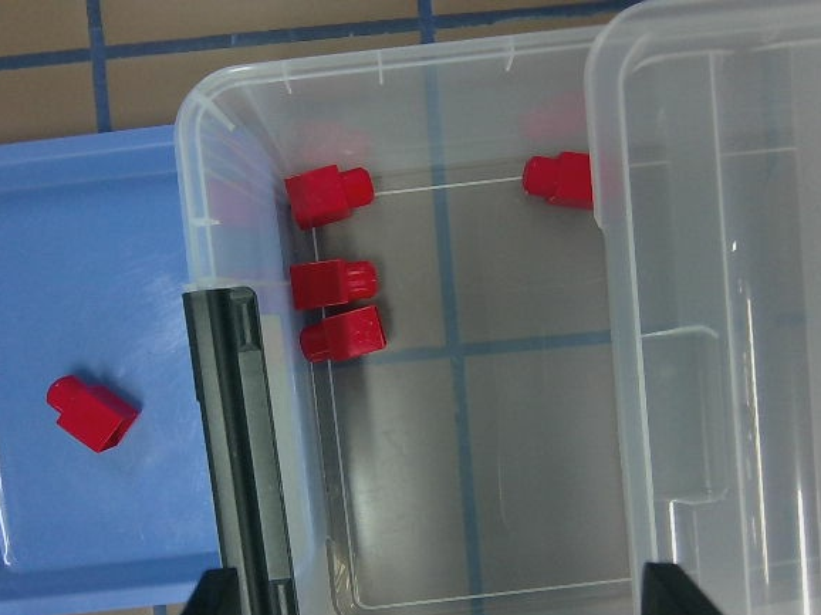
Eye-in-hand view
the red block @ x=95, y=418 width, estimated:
3.9cm
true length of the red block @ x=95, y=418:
5.9cm
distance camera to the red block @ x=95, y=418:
46.0cm
